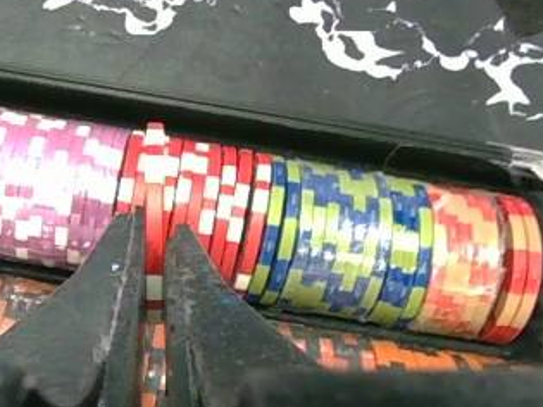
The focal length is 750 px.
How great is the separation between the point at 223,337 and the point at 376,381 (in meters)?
0.06

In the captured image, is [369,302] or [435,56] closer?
[369,302]

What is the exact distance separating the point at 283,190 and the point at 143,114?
4.6 cm

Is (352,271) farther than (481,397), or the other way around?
(352,271)

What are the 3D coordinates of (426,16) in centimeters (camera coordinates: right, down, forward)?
(5.4, -6.6, 26.7)

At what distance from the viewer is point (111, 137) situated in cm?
18.6

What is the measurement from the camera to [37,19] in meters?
0.24

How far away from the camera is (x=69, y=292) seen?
4.05 inches

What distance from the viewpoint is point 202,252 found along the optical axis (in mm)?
126

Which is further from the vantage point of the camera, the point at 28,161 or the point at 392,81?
the point at 392,81

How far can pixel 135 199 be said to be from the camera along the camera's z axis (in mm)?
178

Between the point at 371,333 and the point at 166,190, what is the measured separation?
0.06 metres

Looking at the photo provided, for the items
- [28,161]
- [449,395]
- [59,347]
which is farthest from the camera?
[28,161]

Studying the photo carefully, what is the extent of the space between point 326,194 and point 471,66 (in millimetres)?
101

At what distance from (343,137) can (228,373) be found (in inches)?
5.38

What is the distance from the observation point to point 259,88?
0.808ft

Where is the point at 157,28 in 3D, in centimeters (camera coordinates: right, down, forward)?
(-3.8, -5.9, 24.6)

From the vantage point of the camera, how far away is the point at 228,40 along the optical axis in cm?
25.0

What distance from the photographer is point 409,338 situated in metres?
0.20

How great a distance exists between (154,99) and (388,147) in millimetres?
66

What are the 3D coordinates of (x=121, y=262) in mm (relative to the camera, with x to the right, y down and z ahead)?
(-24, 9, 116)

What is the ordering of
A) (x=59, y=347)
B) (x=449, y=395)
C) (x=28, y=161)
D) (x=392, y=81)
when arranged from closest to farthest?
(x=449, y=395), (x=59, y=347), (x=28, y=161), (x=392, y=81)

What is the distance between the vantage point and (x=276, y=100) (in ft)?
0.81
